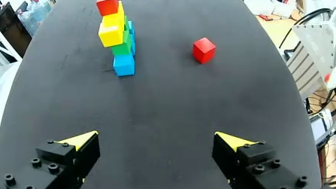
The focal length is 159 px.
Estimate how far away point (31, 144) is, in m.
0.213
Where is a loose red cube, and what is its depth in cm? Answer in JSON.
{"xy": [204, 50], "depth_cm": 26.5}
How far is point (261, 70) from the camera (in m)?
0.266
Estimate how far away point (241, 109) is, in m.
0.229
